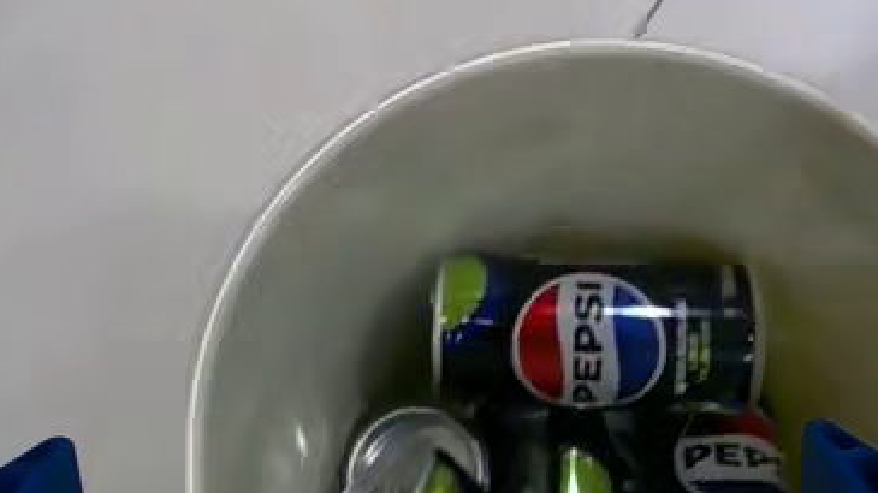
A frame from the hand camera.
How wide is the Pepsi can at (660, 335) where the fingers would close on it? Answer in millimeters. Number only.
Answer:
46
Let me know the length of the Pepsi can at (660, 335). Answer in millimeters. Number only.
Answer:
104
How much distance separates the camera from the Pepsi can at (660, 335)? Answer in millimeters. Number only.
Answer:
301
